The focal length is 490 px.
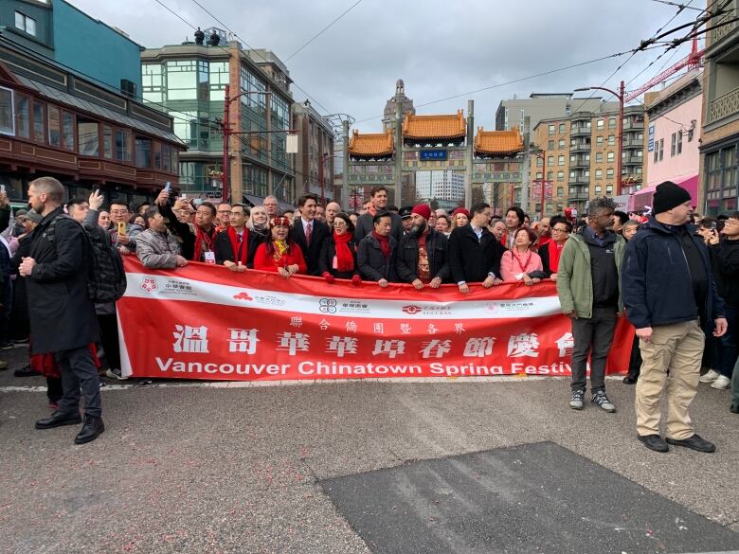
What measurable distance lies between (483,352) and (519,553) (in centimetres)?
338

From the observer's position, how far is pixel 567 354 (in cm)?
586

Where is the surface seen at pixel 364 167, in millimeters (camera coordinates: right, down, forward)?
(-340, -7179, 32281)

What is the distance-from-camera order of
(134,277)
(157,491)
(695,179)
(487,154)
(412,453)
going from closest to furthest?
(157,491), (412,453), (134,277), (695,179), (487,154)

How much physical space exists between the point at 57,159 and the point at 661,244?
2336 cm

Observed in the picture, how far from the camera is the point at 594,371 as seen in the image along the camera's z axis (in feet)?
15.8

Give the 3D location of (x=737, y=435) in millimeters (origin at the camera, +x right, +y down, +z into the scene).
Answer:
(3040, 1307, 4082)

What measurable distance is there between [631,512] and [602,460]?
0.70 metres

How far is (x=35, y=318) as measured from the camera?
3.95 m

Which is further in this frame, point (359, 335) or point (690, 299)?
point (359, 335)

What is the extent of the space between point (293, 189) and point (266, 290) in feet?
169

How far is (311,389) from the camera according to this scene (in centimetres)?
511

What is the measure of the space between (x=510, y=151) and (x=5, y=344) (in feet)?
98.5

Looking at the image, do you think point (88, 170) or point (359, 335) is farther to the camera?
point (88, 170)

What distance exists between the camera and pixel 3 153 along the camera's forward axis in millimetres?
17812

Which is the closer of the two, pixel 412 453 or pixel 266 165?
pixel 412 453

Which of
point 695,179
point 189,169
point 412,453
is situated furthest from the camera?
point 189,169

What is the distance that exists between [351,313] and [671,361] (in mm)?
3130

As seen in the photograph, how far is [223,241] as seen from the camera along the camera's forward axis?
19.7 ft

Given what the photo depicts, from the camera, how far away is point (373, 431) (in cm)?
407

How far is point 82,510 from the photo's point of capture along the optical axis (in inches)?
115

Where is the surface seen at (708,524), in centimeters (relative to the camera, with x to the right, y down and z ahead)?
(192, 141, 281)

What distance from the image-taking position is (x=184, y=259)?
18.0ft
